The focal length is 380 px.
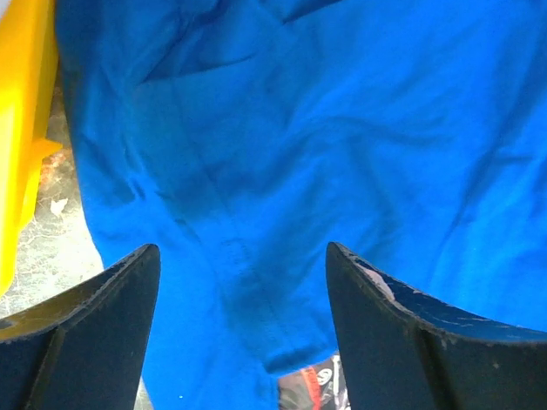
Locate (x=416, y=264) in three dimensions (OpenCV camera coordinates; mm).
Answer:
(76, 32, 207)

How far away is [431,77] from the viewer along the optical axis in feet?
0.576

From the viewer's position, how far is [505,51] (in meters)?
0.175

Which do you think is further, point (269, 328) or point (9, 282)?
point (269, 328)

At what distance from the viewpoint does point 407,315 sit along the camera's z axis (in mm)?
81

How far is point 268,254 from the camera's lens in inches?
7.74

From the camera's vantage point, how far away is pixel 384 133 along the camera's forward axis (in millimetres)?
183

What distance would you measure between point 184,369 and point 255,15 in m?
0.195

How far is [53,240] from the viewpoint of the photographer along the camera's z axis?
0.190m

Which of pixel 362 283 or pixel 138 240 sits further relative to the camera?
pixel 138 240

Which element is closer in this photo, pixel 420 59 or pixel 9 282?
pixel 9 282

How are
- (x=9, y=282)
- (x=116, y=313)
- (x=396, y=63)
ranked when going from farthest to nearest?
(x=396, y=63)
(x=9, y=282)
(x=116, y=313)

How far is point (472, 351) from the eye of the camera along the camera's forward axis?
5.5 cm

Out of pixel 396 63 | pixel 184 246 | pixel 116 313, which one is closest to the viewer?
pixel 116 313

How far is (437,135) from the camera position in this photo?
186mm

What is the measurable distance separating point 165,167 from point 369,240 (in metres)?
0.109

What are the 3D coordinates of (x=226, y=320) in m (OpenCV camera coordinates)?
(-0.027, 0.065, 0.211)

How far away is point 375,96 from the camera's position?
0.174 m

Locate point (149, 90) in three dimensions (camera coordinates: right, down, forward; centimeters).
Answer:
(-5.4, -4.9, 15.9)

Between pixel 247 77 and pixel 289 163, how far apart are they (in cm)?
4.4

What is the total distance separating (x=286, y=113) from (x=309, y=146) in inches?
0.76

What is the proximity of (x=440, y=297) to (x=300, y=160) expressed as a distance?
0.374 ft

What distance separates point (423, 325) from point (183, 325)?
0.543 feet
